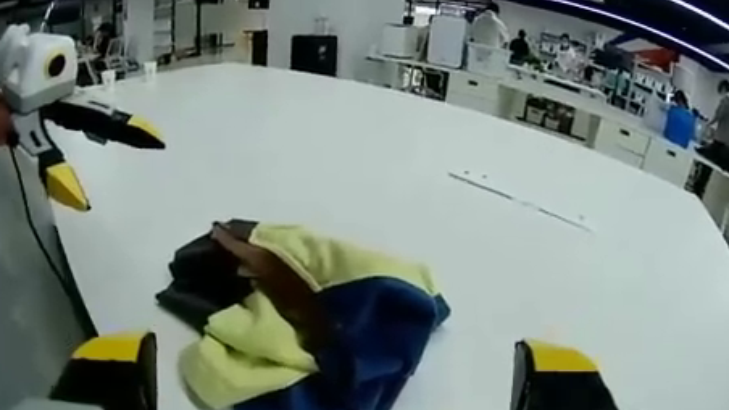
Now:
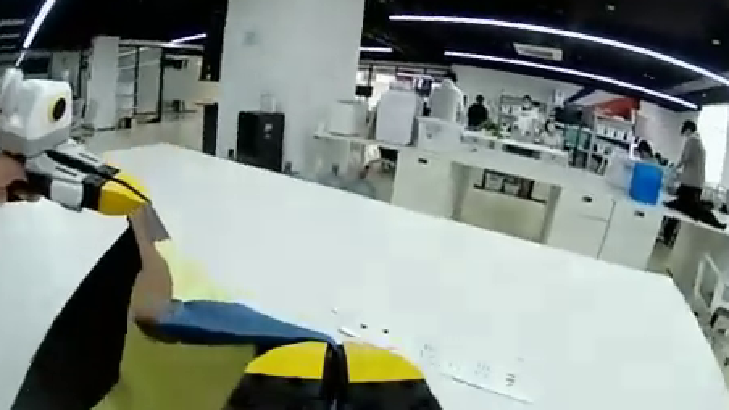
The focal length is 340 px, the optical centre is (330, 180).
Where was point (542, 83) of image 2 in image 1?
[583, 24]
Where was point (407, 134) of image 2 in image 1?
[458, 57]
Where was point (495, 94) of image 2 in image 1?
[536, 31]
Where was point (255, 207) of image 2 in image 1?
[343, 101]
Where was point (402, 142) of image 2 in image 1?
[453, 65]
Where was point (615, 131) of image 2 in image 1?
[653, 81]
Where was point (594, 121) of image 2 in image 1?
[633, 68]
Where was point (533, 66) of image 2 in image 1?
[574, 6]
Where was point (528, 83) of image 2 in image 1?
[568, 23]
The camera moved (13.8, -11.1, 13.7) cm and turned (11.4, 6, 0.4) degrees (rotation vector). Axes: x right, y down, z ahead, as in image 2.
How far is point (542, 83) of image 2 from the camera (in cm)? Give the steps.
Same point in image 1: (583, 24)
Lens distortion: too large to triangulate
Depth ≈ 502.8 cm
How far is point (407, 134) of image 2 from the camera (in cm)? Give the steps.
Same point in image 1: (458, 57)
Lens distortion: too large to triangulate
Depth ≈ 236.4 cm
